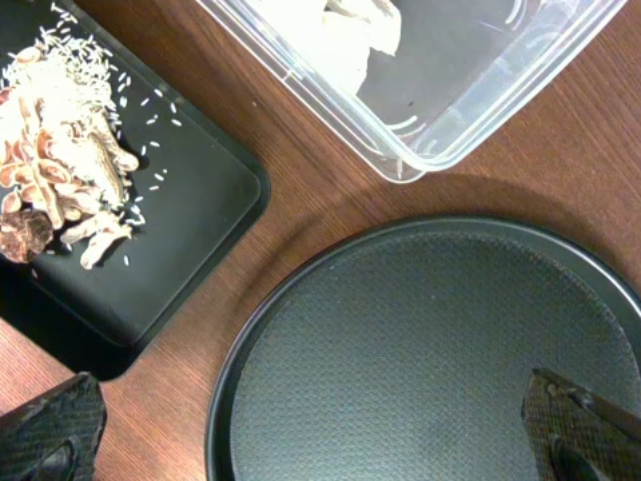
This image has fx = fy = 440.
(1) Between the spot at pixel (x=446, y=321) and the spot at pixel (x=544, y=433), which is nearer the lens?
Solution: The spot at pixel (x=544, y=433).
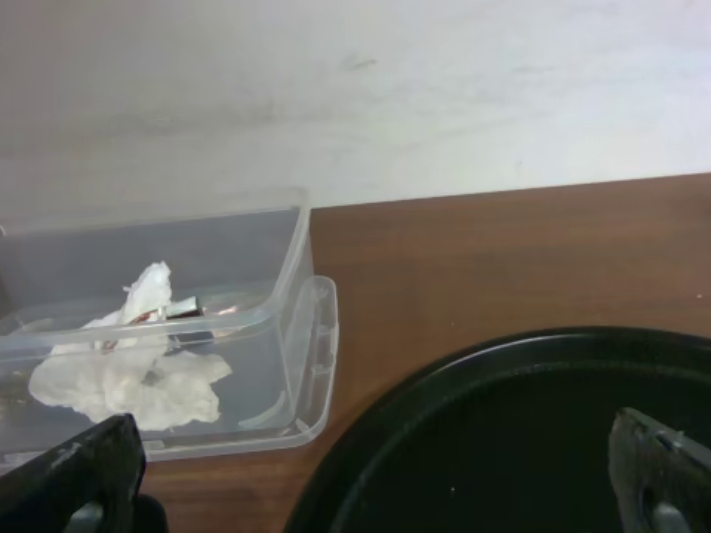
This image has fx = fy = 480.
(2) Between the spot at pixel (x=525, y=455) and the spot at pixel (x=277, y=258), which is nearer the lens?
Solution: The spot at pixel (x=525, y=455).
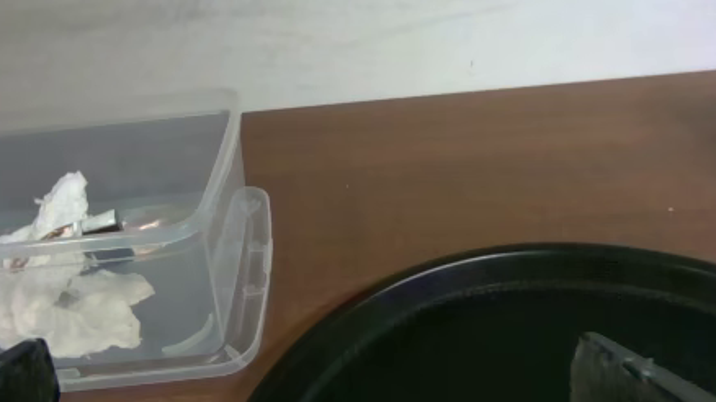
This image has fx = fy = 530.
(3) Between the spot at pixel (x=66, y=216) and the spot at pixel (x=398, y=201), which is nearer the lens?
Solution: The spot at pixel (x=66, y=216).
